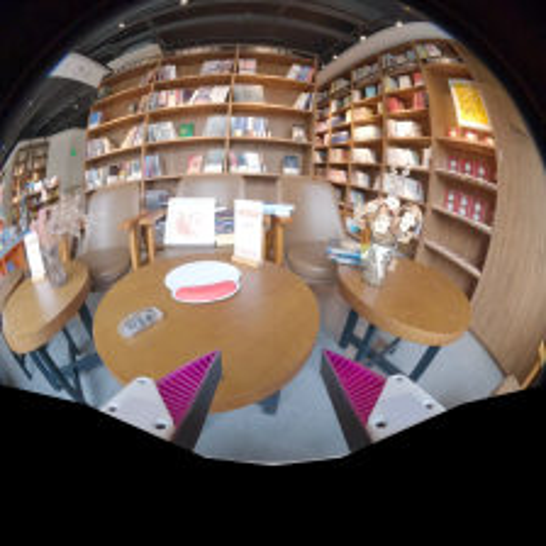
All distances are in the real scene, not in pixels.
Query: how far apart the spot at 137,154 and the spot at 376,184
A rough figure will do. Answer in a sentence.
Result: Between the spot at 137,154 and the spot at 376,184, the distance is 299 cm.
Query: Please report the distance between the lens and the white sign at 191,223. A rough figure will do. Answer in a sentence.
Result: The distance from the camera to the white sign at 191,223 comes out to 116 cm.
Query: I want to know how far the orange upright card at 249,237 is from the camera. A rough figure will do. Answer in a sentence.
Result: In this image, the depth of the orange upright card at 249,237 is roughly 71 cm.
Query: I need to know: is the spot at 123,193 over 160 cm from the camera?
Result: no
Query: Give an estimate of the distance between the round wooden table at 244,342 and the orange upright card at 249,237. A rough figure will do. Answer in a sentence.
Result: The round wooden table at 244,342 and the orange upright card at 249,237 are 40 cm apart.
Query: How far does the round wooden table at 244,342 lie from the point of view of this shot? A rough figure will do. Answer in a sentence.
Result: Along the camera's viewing axis, the round wooden table at 244,342 is 41 cm out.
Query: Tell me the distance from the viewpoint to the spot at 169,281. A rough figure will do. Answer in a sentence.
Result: The depth of the spot at 169,281 is 59 cm.
